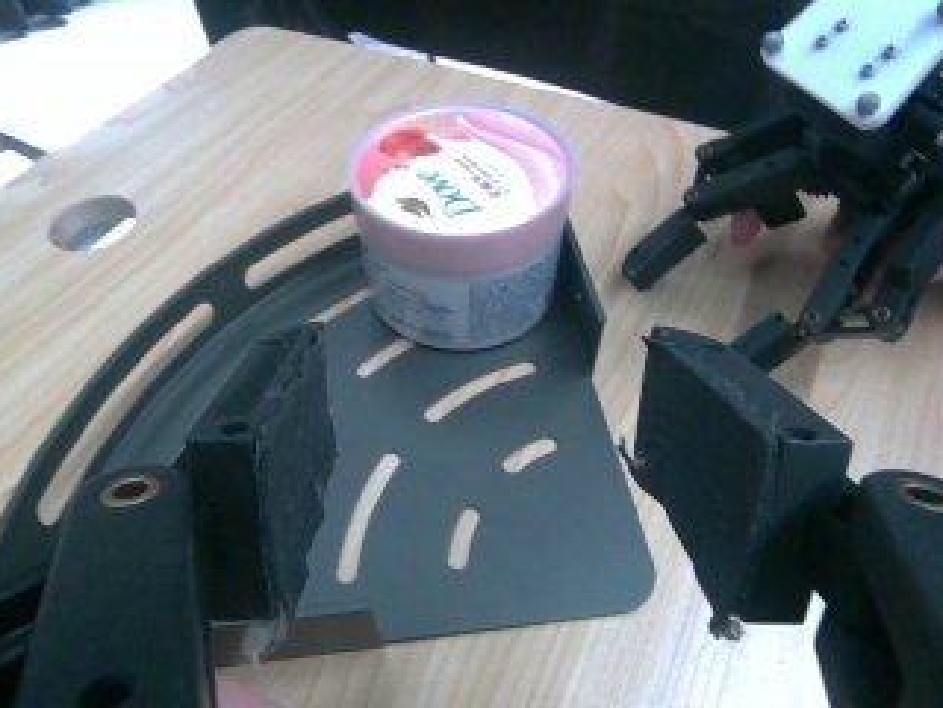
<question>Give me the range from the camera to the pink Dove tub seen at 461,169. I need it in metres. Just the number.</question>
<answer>0.269</answer>
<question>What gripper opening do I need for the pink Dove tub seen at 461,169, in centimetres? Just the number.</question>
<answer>8.5</answer>
